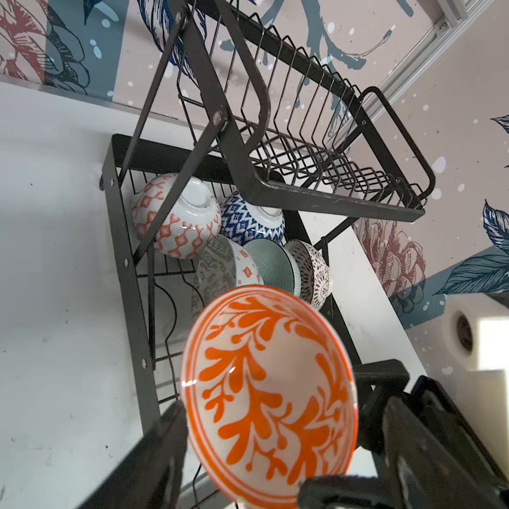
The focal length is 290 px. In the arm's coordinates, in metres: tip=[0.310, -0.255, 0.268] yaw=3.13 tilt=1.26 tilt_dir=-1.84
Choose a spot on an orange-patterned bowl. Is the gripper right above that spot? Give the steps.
Orange-patterned bowl: pixel (267, 377)
Spot straight below the gripper: (107, 470)
Gap right in the image: about 0.045 m
Gap up in the image: about 0.038 m
Image right, in the arm's axes = (cos(yaw), sin(yaw)) = (cos(3.13), sin(3.13)) = (-1.000, 0.012)
Image up, in the arm's axes = (-sin(yaw), cos(yaw)) = (-0.012, -1.000)
Move = gap right * image right + gap up * image up = 0.045 * (-1.000, 0.012) + 0.038 * (-0.012, -1.000) = (-0.045, -0.037) m
Goal = tip + move = (0.310, -0.255) + (-0.045, -0.037) = (0.265, -0.292) m
Distance to move = sqrt((-0.045)^2 + (-0.037)^2) = 0.058 m
Lined up (within 0.02 m)? 0.058 >= 0.02, so no
